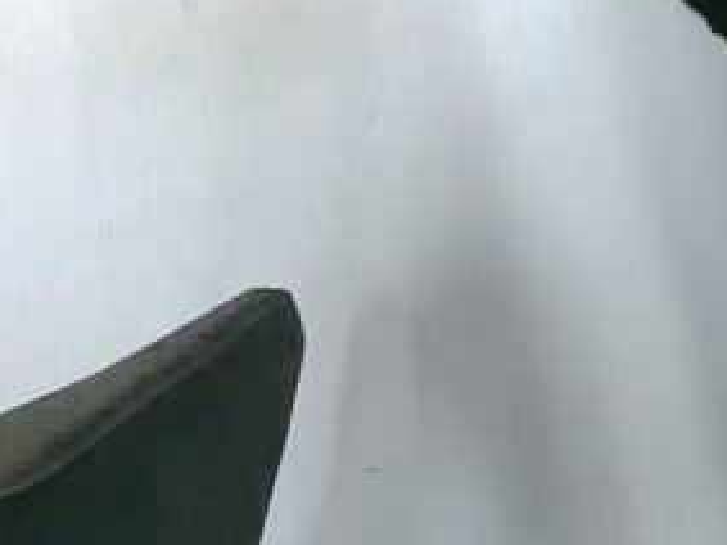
Prompt: distance from camera to the point at 437,93?
a) 196 millimeters
b) 91 millimeters
Response: a) 196 millimeters

Prompt: The point at 294,232 and the point at 168,523: which one is nearer to the camera?
a) the point at 168,523
b) the point at 294,232
Response: a) the point at 168,523

Prompt: Could you estimate how far the point at 633,114 is from the camera?
a) 402 millimeters
b) 191 millimeters
c) 842 millimeters
Response: b) 191 millimeters

Prompt: Answer this for the image: the point at 214,425 closer to the camera than the point at 576,80?
a) No
b) Yes
Response: b) Yes

Prompt: Estimate how far from the lens the point at 484,397 is.
a) 182 millimeters
b) 113 millimeters
c) 70 millimeters
Response: a) 182 millimeters

